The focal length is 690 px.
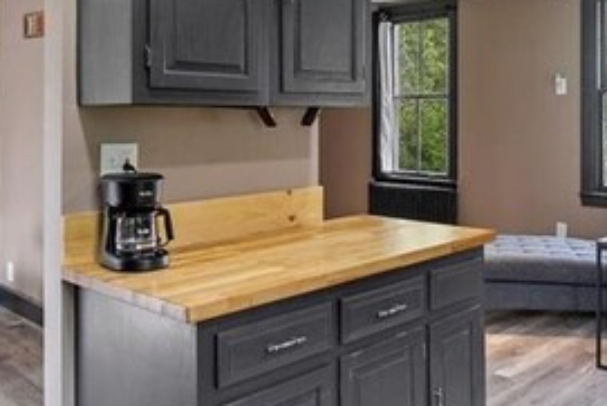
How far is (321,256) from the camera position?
2209 mm

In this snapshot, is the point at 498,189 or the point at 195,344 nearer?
the point at 195,344

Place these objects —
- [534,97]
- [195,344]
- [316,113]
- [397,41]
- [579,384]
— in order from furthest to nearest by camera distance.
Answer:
[397,41] → [534,97] → [579,384] → [316,113] → [195,344]

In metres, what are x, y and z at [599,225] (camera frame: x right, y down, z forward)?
(2.34, 0.17, 5.39)

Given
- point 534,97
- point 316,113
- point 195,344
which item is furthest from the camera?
point 534,97

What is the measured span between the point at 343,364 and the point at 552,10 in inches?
173

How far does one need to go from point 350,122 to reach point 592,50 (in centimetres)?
289

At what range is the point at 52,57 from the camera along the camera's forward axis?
2103 millimetres

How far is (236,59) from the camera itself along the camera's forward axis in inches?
84.0

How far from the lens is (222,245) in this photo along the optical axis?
2402 millimetres

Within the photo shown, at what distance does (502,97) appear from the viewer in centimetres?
596

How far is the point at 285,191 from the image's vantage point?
266 centimetres

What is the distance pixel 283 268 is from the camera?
6.76ft

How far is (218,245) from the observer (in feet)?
7.88

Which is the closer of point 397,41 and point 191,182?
point 191,182

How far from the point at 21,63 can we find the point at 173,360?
362 cm

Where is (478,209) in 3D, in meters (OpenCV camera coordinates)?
(1.61, 0.04, 6.32)

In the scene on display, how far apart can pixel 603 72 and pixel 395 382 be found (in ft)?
12.9

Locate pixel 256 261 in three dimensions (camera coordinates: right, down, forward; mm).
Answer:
(-138, 166, 2151)

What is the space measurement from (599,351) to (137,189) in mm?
2992

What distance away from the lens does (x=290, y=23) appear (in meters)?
2.26

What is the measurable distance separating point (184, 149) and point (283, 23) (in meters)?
0.53

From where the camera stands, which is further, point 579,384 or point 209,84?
point 579,384
